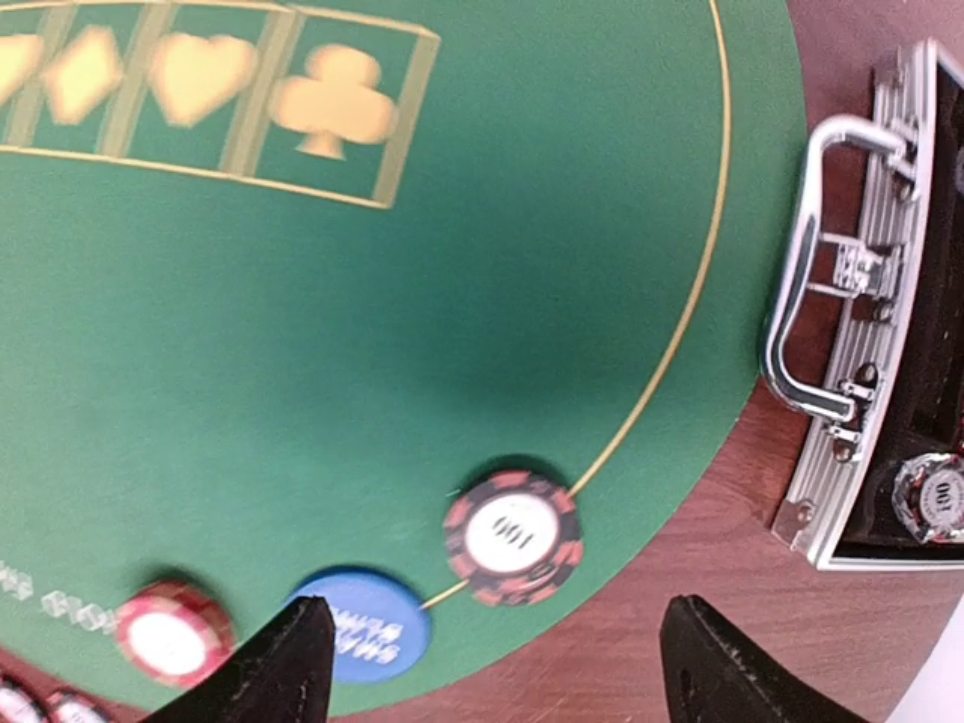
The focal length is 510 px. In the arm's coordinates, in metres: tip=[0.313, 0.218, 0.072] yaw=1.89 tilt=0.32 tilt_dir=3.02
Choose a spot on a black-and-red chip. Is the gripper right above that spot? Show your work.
Black-and-red chip: pixel (512, 533)
Spot straight below the gripper: (471, 518)
Error right in the image ≈ 0.013 m
Error up in the image ≈ -0.006 m
Image right, in the arm's axes = (cos(yaw), sin(yaw)) = (cos(1.89), sin(1.89)) = (-0.314, 0.949)
Image up, in the arm's axes = (-sin(yaw), cos(yaw)) = (-0.949, -0.314)
Move = error right × image right + error up × image up = 0.013 × (-0.314, 0.949) + (-0.006) × (-0.949, -0.314) = (0.002, 0.014) m
Target = tip + move = (0.313, 0.218) + (0.002, 0.014) = (0.315, 0.232) m
Distance to move = √(0.002² + 0.014²) = 0.014 m
Lined up (within 0.02 m)? 0.014 < 0.02, so yes
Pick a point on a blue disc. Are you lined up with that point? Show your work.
Blue disc: pixel (359, 633)
Spot straight below the gripper: (471, 518)
Error right in the image ≈ -0.039 m
Error up in the image ≈ -0.042 m
Image right, in the arm's axes = (cos(yaw), sin(yaw)) = (cos(1.89), sin(1.89)) = (-0.314, 0.949)
Image up, in the arm's axes = (-sin(yaw), cos(yaw)) = (-0.949, -0.314)
Move = error right × image right + error up × image up = -0.039 × (-0.314, 0.949) + (-0.042) × (-0.949, -0.314) = (0.052, -0.024) m
Target = tip + move = (0.313, 0.218) + (0.052, -0.024) = (0.365, 0.194) m
Distance to move = √(0.052² + (-0.024)²) = 0.057 m
Lined up (within 0.02 m)? 0.057 ≥ 0.02, so no
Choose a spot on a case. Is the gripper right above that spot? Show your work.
Case: pixel (842, 390)
Spot straight below the gripper: (471, 518)
Error right in the image ≈ 0.123 m
Error up in the image ≈ 0.034 m
Image right, in the arm's axes = (cos(yaw), sin(yaw)) = (cos(1.89), sin(1.89)) = (-0.314, 0.949)
Image up, in the arm's axes = (-sin(yaw), cos(yaw)) = (-0.949, -0.314)
Move = error right × image right + error up × image up = 0.123 × (-0.314, 0.949) + 0.034 × (-0.949, -0.314) = (-0.071, 0.106) m
Target = tip + move = (0.313, 0.218) + (-0.071, 0.106) = (0.242, 0.324) m
Distance to move = √((-0.071)² + 0.106²) = 0.128 m
Lined up (within 0.02 m)? 0.128 ≥ 0.02, so no
